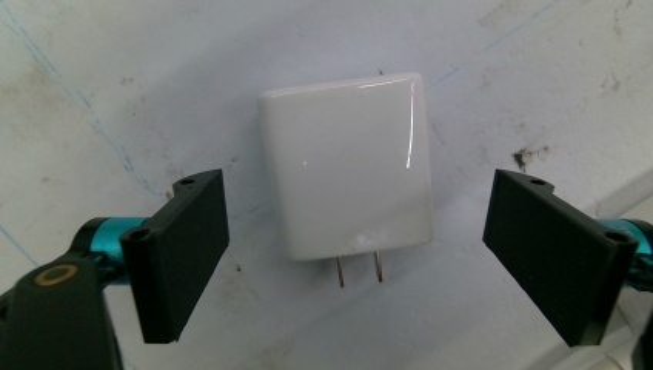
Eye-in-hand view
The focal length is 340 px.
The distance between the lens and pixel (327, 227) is 9.2 cm.
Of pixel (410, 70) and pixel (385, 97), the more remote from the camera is pixel (410, 70).
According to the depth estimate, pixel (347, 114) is 8.6 cm from the camera.
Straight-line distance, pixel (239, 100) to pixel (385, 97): 5.3 cm.
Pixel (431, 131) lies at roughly 11.7 cm from the camera.
